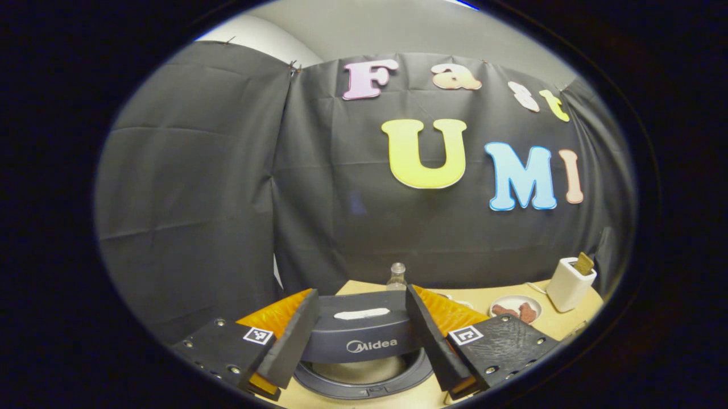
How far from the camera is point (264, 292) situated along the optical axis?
0.693 metres

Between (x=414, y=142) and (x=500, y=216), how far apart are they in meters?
0.487

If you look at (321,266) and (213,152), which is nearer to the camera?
(213,152)

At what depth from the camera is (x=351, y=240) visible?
73.5 cm

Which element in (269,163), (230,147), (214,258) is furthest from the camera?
(269,163)

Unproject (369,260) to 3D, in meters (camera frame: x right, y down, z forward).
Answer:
(0.021, 0.259, 0.731)

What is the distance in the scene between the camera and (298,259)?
785 mm

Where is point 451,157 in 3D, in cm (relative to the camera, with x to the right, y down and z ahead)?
(33.8, -21.5, 62.0)

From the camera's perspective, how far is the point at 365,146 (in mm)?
710

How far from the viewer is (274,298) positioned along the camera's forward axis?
74.3 cm

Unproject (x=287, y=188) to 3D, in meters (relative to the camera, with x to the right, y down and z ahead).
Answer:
(-0.353, -0.090, 0.779)

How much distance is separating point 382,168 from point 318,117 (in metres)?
0.450

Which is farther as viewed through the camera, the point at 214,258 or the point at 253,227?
the point at 253,227

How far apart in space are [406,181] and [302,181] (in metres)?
0.437

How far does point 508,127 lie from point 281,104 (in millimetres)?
1168

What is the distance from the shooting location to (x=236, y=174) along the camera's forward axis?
0.627m

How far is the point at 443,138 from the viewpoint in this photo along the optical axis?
0.635 meters

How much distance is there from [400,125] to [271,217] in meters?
0.750

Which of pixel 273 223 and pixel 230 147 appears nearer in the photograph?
pixel 230 147

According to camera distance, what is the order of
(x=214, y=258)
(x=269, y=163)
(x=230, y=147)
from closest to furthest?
(x=214, y=258), (x=230, y=147), (x=269, y=163)

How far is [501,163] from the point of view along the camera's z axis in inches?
22.32

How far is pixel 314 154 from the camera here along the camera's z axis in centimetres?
75.3

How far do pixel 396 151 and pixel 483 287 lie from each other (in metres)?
0.759
